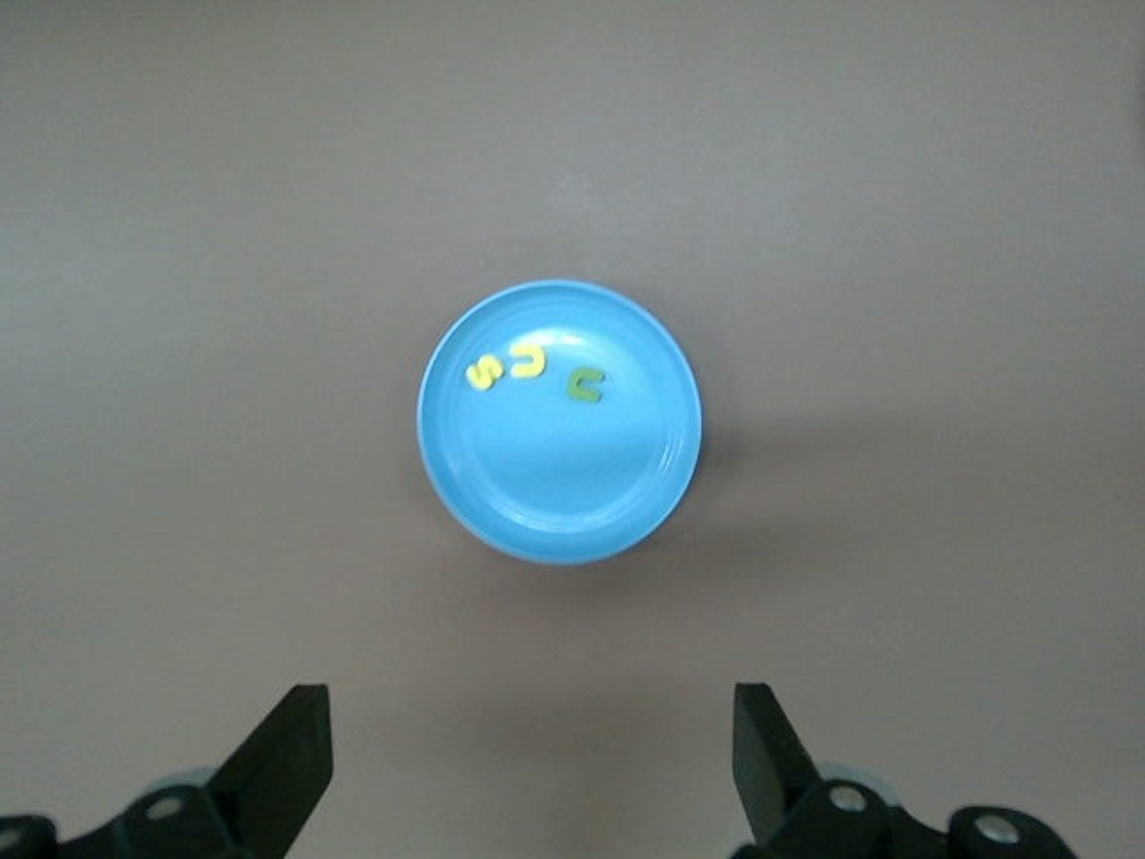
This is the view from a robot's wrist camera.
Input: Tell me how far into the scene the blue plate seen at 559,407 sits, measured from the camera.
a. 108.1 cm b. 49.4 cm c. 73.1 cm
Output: b
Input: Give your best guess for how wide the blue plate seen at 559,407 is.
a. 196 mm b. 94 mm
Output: a
